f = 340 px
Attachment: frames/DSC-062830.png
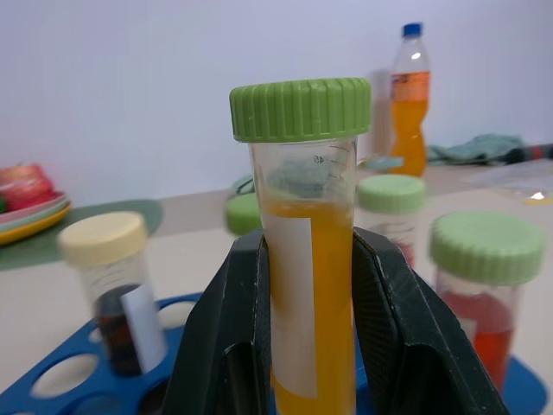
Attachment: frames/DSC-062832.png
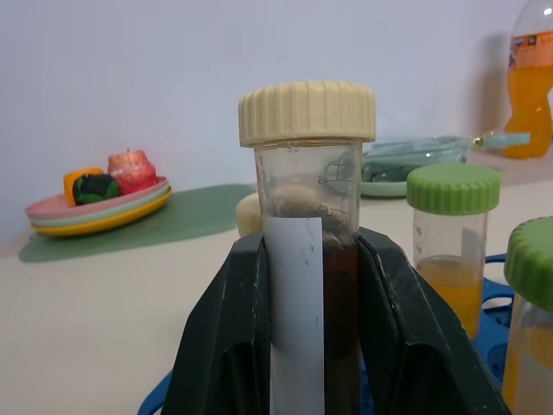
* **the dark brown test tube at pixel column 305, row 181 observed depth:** 3.1 in
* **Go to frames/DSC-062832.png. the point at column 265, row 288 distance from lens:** 3.1 in
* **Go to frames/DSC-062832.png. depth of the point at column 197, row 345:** 2.4 in
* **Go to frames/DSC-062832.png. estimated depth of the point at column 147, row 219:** 19.8 in
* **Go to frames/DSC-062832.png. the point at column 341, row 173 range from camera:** 3.1 in
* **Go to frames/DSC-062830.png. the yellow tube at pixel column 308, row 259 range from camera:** 3.3 in
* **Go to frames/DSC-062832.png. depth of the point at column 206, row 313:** 2.6 in
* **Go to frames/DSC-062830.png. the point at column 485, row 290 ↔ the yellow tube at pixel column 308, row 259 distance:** 3.0 in
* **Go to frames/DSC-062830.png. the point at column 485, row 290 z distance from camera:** 4.7 in
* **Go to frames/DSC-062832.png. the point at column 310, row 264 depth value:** 3.1 in
